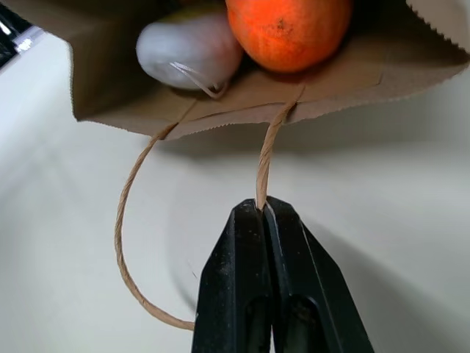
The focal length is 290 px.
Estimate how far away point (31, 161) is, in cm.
31.5
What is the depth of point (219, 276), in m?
0.06
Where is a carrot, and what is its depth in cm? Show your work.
Pixel: (288, 30)
Opposite edges: (236, 36), (343, 36)
Apparent size = 343 - 236 = 107 px
Actual size ≈ 5.4 cm
Depth = focal length * actual size / apparent size = 290 * 5.4 / 107 = 14.6 cm
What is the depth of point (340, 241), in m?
0.13
